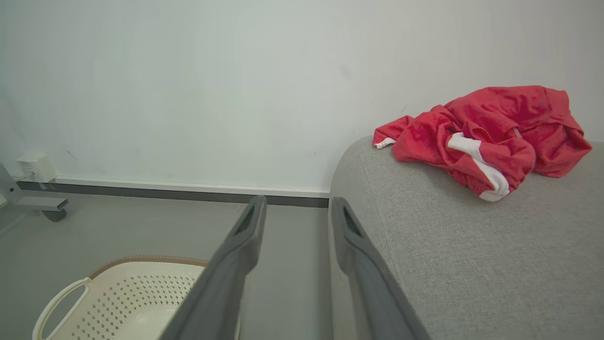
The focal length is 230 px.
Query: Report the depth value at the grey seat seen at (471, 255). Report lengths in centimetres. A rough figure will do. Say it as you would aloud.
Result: Twenty-two centimetres.
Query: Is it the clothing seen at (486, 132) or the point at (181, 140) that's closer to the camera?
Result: The clothing seen at (486, 132).
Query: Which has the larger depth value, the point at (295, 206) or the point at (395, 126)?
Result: The point at (295, 206).
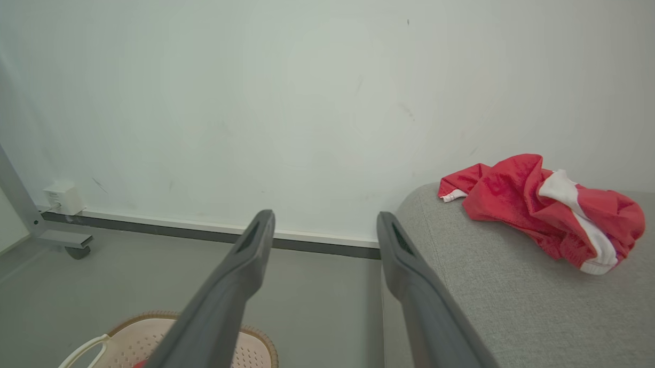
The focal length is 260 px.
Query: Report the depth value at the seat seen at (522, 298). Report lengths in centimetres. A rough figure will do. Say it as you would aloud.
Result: Twenty-three centimetres.
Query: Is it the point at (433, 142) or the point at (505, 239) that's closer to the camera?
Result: The point at (505, 239).
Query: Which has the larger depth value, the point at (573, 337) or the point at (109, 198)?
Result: The point at (109, 198).
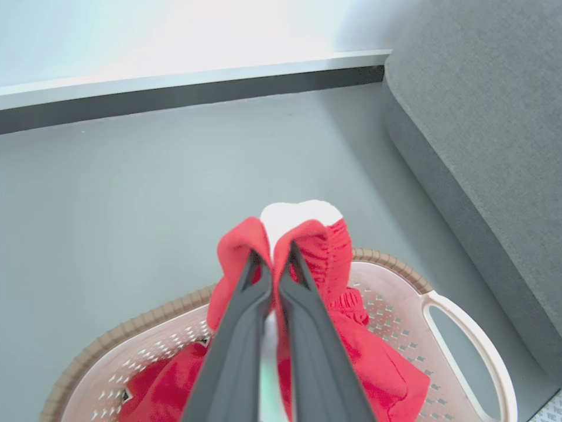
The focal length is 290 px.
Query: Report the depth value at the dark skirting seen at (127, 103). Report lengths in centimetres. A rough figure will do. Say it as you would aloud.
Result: Forty-three centimetres.
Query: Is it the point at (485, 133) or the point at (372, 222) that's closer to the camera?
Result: The point at (485, 133).
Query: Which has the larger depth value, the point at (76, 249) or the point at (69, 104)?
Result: The point at (69, 104).
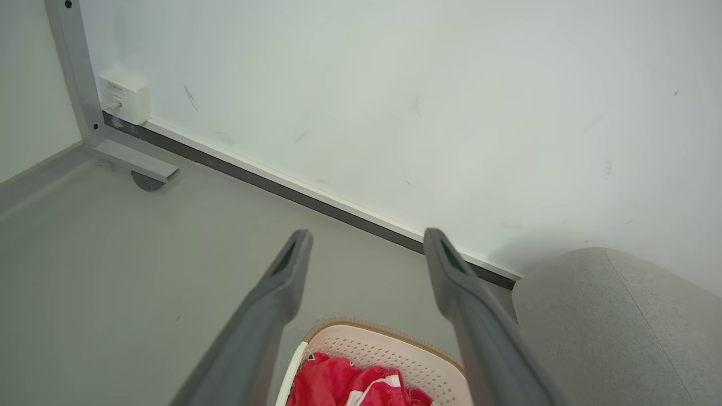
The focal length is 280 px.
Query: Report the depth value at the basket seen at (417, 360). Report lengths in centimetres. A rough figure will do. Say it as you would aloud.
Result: Forty-six centimetres.
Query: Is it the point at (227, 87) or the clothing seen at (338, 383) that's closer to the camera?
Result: The clothing seen at (338, 383).
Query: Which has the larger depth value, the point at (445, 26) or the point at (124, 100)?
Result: The point at (124, 100).
